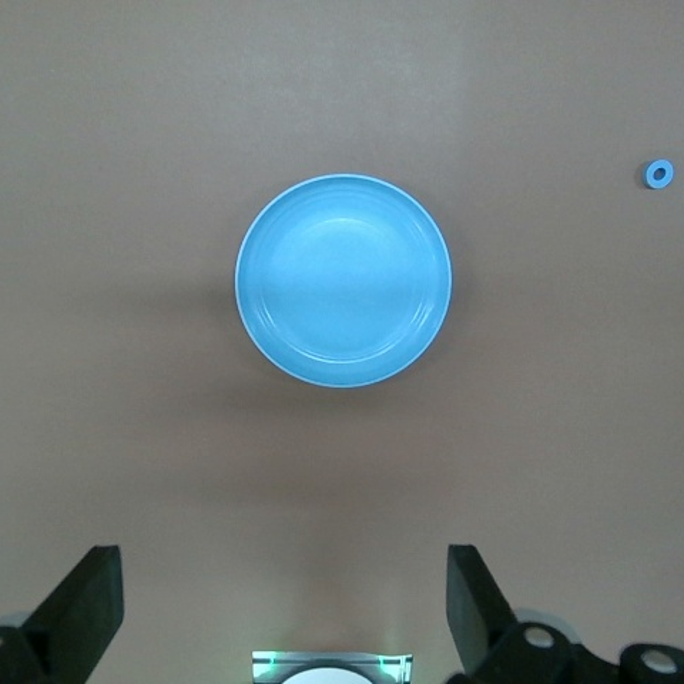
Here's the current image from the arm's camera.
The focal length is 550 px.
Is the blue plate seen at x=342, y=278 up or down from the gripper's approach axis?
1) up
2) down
1)
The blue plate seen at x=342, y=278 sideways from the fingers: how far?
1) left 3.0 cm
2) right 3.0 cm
2)
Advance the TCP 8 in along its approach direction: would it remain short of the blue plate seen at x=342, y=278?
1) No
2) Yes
2)
